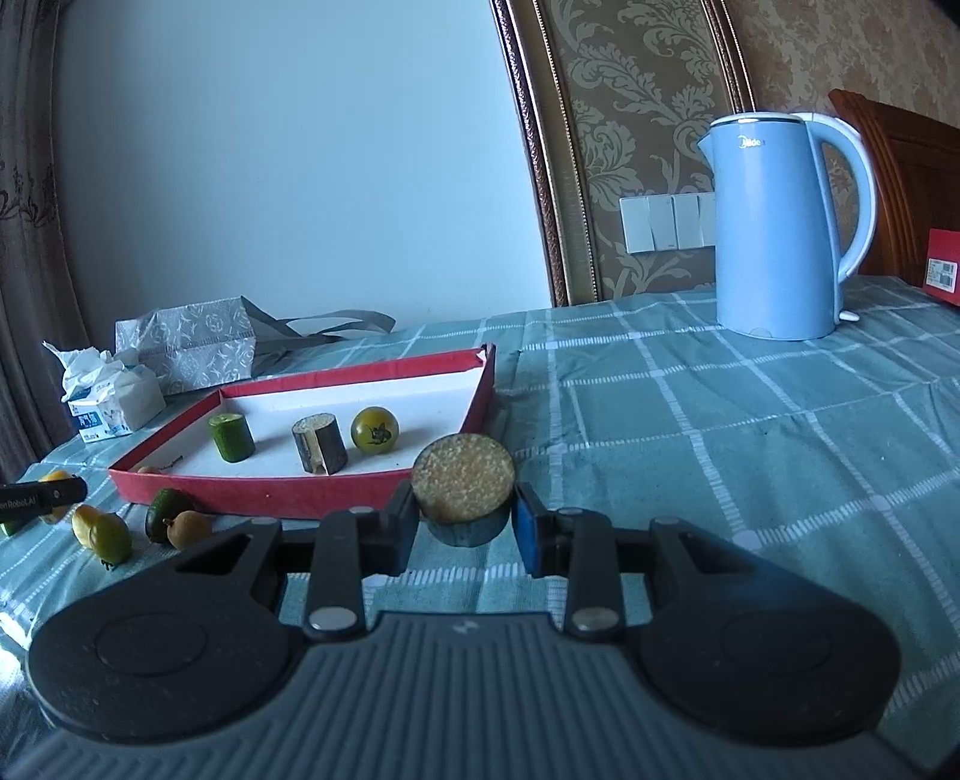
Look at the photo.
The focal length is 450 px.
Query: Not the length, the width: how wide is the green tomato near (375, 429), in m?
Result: 0.035 metres.
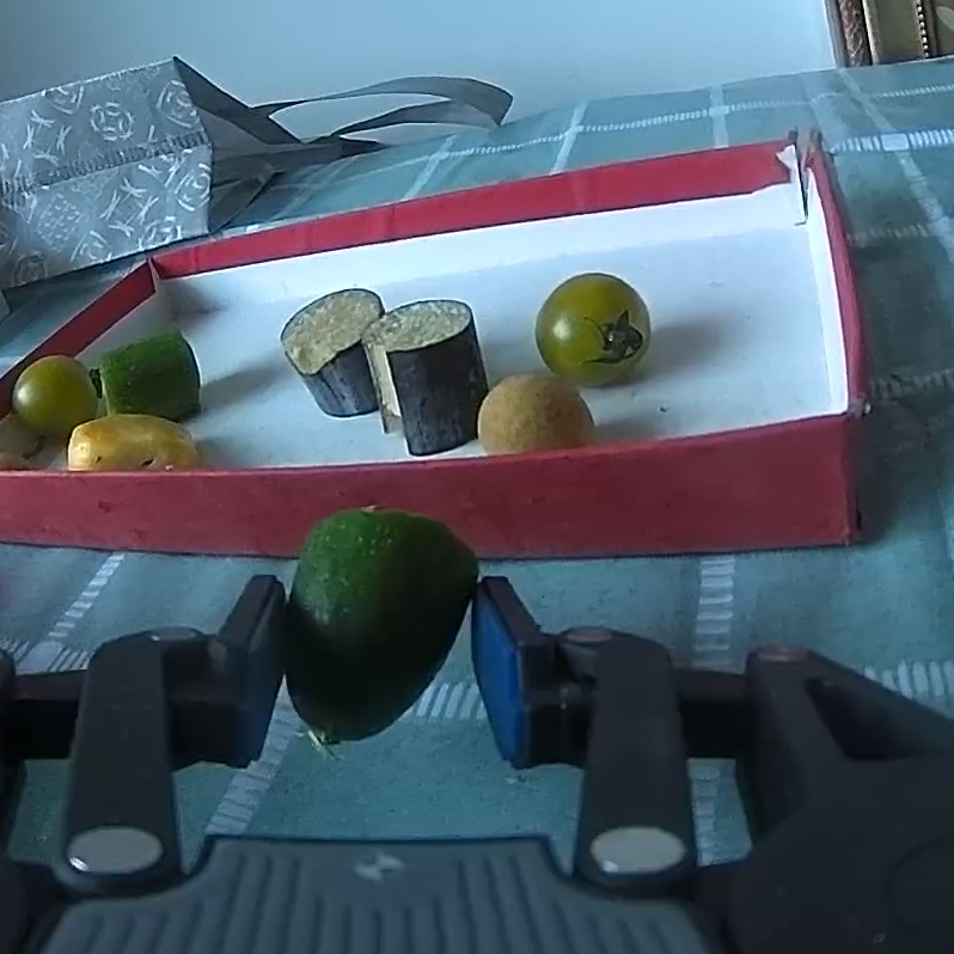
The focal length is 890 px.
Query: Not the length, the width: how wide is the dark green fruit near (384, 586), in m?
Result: 0.023 metres.
